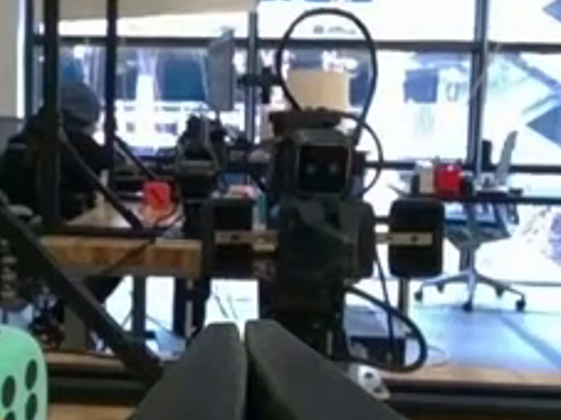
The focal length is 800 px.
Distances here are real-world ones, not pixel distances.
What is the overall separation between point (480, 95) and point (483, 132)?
21.6 centimetres

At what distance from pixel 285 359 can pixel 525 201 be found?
4679 mm

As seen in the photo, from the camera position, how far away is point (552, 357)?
12.808 ft

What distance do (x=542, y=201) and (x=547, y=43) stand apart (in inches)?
37.39

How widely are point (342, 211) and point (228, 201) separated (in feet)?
0.29

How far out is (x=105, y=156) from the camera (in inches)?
97.34

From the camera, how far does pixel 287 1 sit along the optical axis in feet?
15.90

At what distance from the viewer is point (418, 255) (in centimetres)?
65.4

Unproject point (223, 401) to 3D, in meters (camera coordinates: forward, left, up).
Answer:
(0.079, 0.006, -0.019)

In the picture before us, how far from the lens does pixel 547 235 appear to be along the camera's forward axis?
191.30 inches

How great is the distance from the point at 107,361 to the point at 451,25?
4.36m

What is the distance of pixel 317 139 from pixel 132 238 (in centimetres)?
129.2

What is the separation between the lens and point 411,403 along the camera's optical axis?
31.15 inches

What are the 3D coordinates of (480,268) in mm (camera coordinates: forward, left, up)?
(4891, -1152, -345)

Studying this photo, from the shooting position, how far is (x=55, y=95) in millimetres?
2246

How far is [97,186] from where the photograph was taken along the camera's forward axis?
218.3cm

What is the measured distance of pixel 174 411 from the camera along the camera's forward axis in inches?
3.01

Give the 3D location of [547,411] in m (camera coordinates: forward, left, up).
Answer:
(0.802, -0.253, -0.194)
